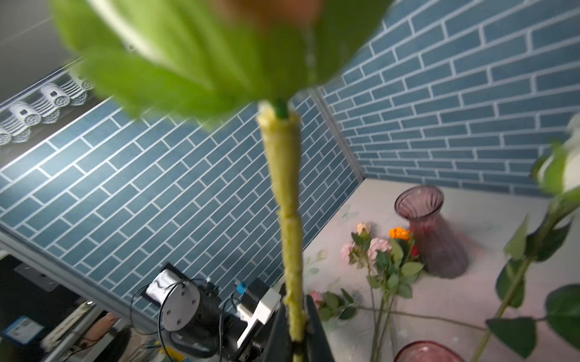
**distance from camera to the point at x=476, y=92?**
About 48.8 cm.

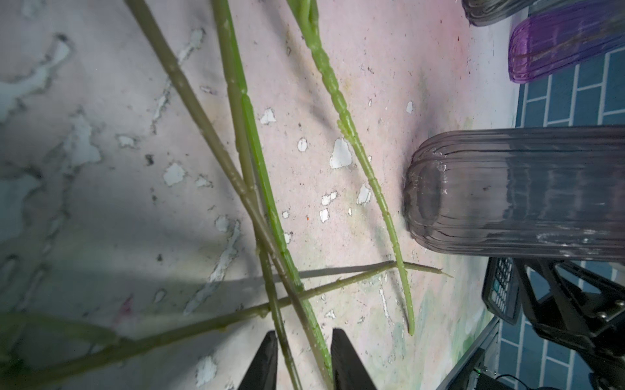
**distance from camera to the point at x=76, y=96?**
About 6.5 cm.

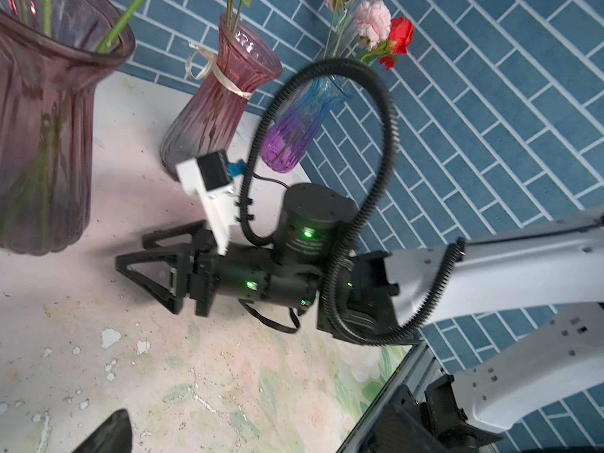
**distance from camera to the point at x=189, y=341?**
About 32.2 cm.

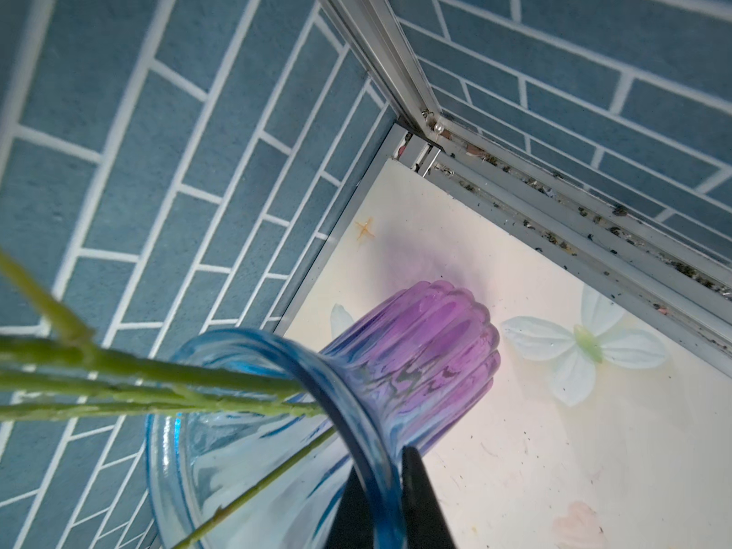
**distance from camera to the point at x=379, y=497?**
About 6.9 cm.

